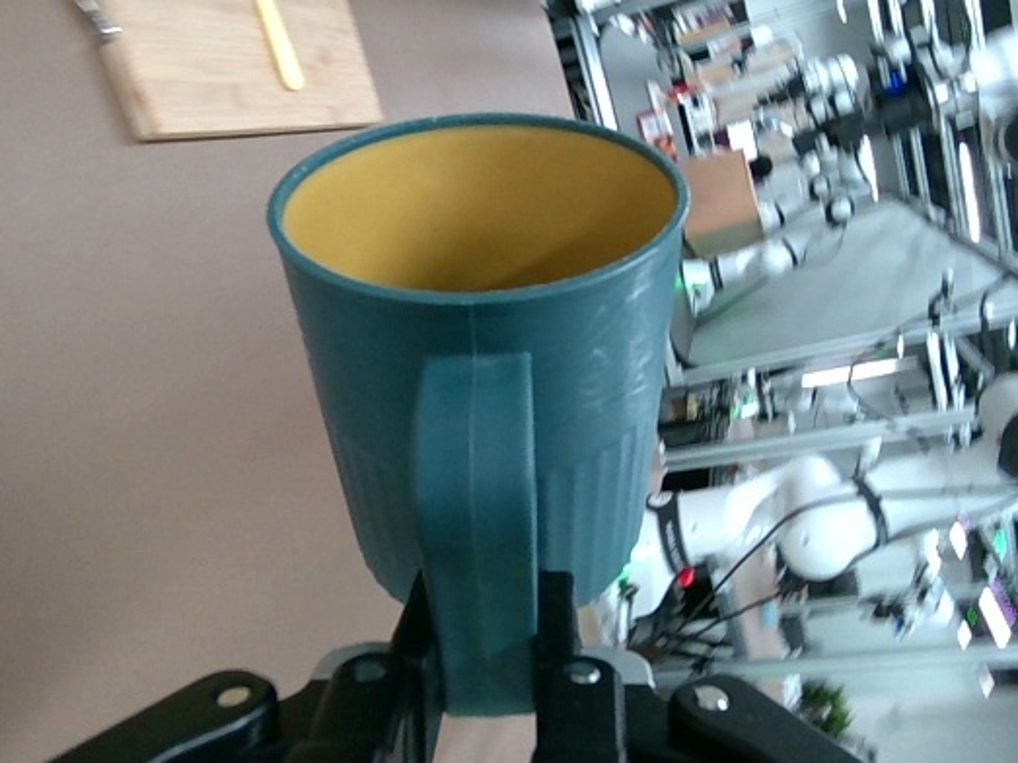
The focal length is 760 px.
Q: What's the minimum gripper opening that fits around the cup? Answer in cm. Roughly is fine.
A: 7 centimetres
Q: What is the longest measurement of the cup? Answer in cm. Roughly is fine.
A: 11 centimetres
